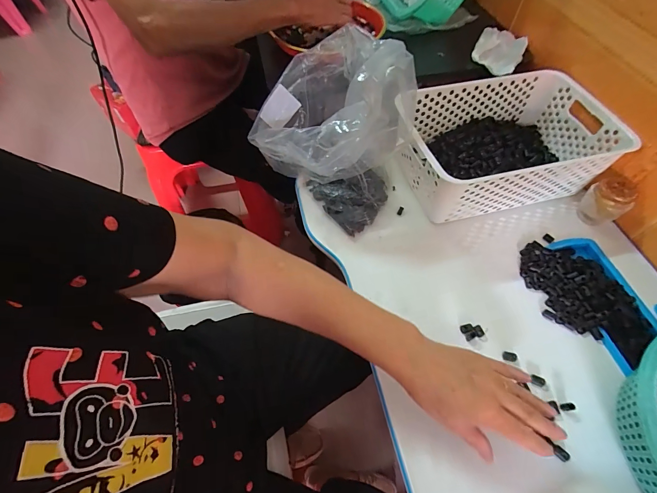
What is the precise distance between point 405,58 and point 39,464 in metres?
0.532

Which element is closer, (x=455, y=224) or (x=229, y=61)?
(x=455, y=224)

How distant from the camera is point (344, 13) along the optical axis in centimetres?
65.2

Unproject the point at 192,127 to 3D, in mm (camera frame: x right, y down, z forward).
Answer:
(-337, -295, 813)

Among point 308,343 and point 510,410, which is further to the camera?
point 308,343

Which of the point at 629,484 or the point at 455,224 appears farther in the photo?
the point at 455,224

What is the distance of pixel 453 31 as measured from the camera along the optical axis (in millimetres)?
702

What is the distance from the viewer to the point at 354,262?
0.493 m

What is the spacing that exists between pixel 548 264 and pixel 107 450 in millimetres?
554

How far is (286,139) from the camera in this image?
507 mm

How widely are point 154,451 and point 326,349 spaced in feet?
1.064

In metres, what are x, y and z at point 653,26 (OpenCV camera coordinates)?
(0.479, -0.325, 0.482)

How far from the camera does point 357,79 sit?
0.418m

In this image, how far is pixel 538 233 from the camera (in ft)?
1.715

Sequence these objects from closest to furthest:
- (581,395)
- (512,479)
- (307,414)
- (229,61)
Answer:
(512,479)
(581,395)
(307,414)
(229,61)

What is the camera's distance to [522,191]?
50.2 cm

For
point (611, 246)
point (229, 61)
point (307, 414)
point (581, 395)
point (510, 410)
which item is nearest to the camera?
point (510, 410)

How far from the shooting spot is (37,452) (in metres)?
0.170

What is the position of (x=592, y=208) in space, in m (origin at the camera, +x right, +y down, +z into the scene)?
(0.431, -0.062, 0.534)

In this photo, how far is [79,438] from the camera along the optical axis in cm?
19.5

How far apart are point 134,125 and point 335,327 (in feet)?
4.239

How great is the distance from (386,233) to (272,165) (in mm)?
214

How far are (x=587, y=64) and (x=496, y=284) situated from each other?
46.1 centimetres
